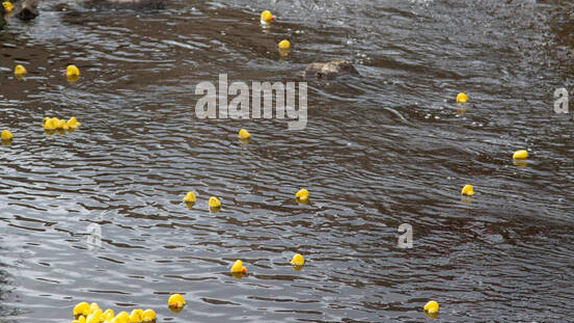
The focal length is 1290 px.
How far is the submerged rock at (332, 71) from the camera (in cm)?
924.2
